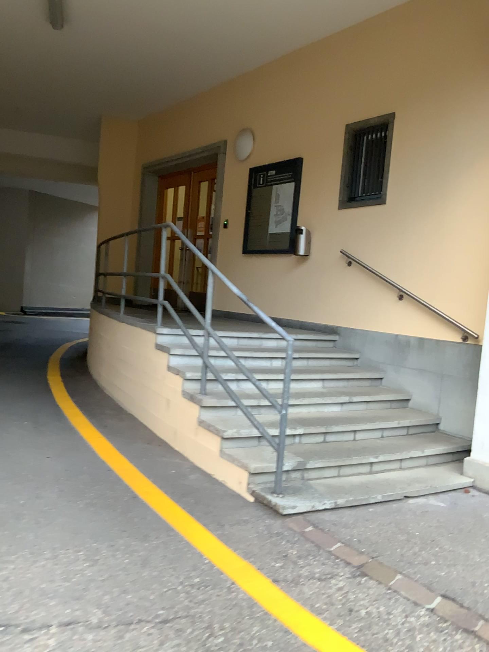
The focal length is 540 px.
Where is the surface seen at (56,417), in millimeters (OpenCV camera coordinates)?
(-1628, 858, 4703)

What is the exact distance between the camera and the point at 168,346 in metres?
4.83

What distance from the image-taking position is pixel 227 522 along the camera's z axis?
10.2 feet

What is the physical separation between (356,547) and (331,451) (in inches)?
43.8

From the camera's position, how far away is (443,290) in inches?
183

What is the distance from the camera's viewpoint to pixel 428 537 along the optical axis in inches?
123

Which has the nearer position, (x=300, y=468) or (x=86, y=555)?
(x=86, y=555)

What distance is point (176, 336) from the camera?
16.0ft

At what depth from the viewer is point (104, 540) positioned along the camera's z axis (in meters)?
2.73

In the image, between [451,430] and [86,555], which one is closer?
[86,555]

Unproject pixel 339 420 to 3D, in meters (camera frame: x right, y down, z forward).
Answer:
(0.78, 0.83, 4.45)

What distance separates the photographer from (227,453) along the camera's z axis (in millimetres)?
3680

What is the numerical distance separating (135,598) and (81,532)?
62 centimetres

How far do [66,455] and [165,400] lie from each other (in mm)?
856

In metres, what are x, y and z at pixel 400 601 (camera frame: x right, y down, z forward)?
(0.72, 1.29, 2.48)

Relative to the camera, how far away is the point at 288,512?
3242 millimetres

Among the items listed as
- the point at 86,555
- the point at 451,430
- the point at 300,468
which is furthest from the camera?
the point at 451,430

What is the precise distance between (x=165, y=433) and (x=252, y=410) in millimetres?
765

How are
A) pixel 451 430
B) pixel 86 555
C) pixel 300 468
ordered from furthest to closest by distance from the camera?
pixel 451 430 → pixel 300 468 → pixel 86 555

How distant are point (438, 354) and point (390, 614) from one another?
2801 mm

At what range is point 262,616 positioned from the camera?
2293mm

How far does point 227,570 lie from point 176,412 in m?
1.74
